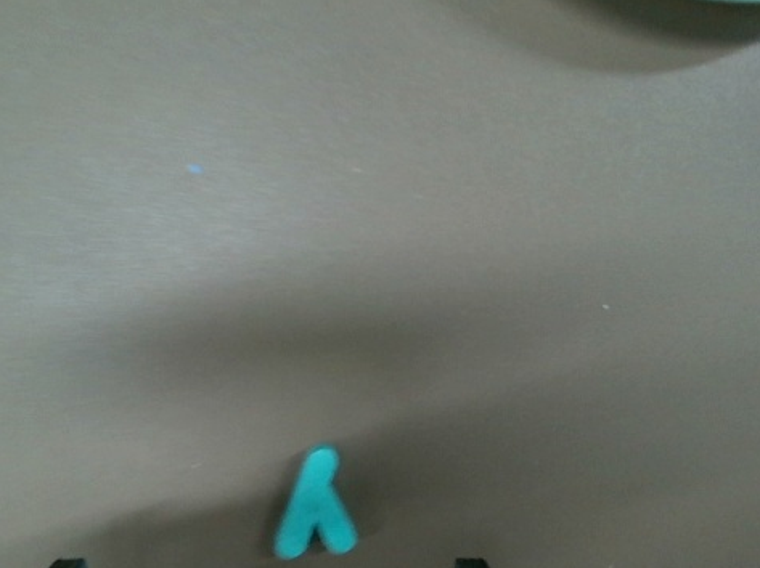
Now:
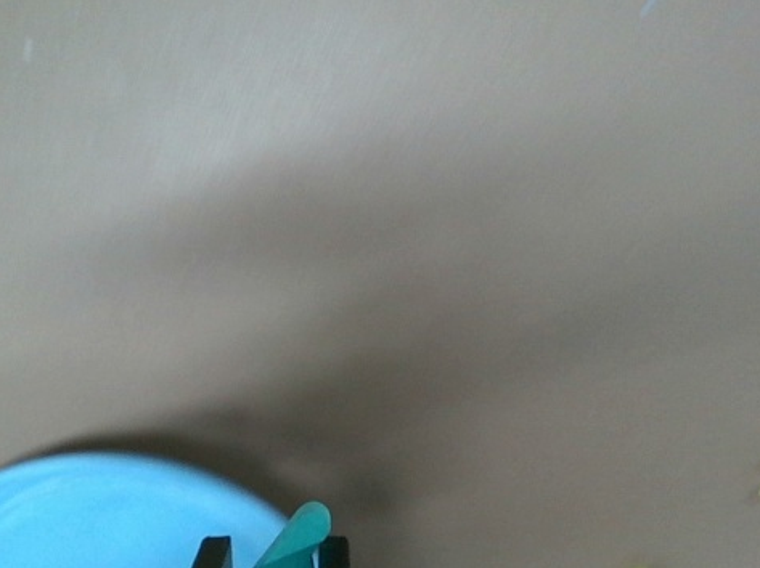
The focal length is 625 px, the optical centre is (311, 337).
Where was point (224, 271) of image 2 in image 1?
out of view
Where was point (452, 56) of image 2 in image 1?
out of view
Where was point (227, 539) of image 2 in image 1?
on the gripper
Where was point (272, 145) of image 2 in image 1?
out of view
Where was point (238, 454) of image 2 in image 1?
out of view
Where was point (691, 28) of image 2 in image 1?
[255, 204]
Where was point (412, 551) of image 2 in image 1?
out of view
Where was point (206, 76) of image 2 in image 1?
out of view
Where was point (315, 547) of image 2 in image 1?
on the gripper
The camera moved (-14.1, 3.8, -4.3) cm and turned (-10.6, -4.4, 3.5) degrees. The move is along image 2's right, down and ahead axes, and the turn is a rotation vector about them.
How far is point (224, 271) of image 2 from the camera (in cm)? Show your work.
Same point in image 1: out of view, so can't triangulate
Depth by eye: about 23.7 cm
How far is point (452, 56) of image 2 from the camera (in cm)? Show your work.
Same point in image 1: out of view, so can't triangulate
Depth by eye: about 21.9 cm
